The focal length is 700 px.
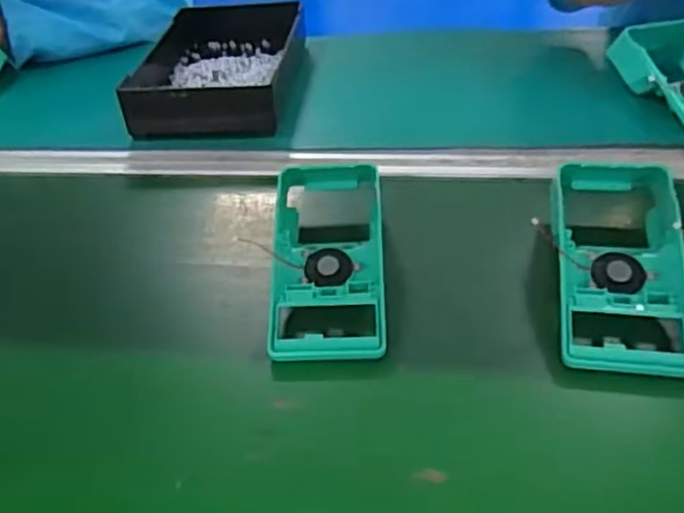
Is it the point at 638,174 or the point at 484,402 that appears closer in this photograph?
the point at 484,402

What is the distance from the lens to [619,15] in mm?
952

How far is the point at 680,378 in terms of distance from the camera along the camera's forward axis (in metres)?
0.439

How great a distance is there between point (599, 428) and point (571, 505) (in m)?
0.054

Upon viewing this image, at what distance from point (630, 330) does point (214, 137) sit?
1.433ft

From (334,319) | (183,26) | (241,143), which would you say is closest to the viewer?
(334,319)

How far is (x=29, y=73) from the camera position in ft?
2.928

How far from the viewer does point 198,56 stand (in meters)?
0.870

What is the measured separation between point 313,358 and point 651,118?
48.3cm

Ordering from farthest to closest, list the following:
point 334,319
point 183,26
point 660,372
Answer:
point 183,26 → point 334,319 → point 660,372

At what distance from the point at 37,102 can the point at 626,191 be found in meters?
0.690

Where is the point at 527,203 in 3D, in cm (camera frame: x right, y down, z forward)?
(16.6, -4.8, 63.7)

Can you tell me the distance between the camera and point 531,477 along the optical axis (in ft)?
1.531

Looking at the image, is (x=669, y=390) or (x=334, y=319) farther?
(x=334, y=319)

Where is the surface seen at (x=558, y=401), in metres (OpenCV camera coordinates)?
(0.142, 0.096, 0.469)

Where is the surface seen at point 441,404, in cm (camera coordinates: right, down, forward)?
(6.5, 9.8, 46.6)

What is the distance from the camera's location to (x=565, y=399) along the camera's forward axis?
0.468m

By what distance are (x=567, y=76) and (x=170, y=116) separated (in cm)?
45.0

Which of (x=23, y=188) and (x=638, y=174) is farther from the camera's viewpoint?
(x=23, y=188)

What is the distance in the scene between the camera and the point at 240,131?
705 mm

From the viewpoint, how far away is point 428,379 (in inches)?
18.41

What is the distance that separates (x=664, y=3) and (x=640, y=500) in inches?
26.23

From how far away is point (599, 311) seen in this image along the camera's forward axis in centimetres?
47.3
